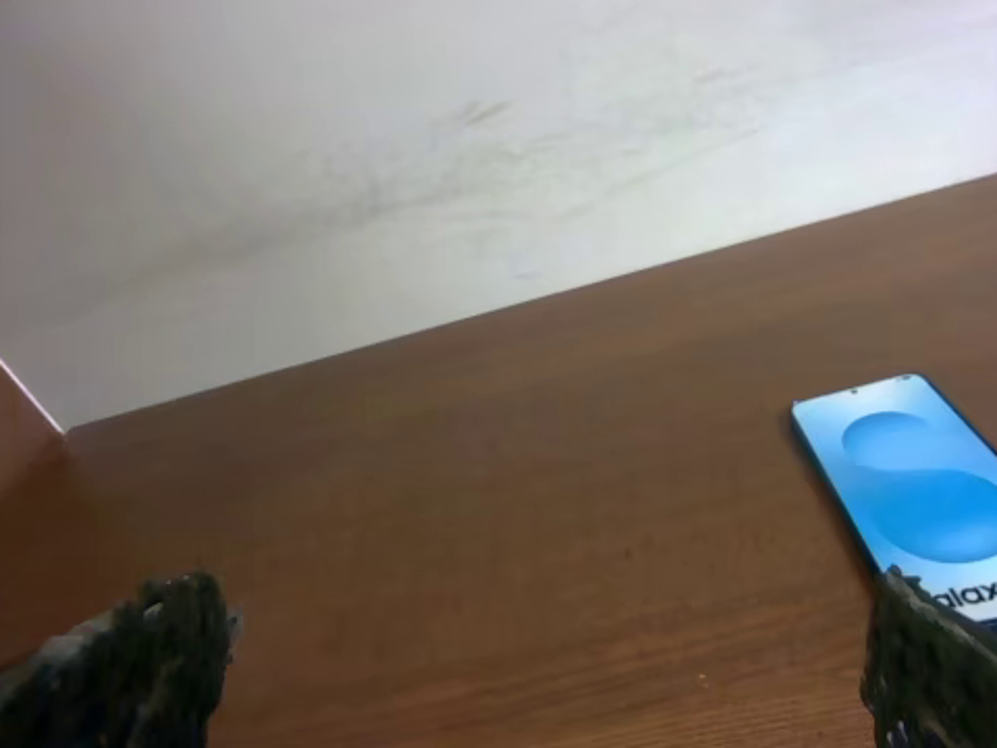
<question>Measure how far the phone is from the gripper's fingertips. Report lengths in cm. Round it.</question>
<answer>26</answer>
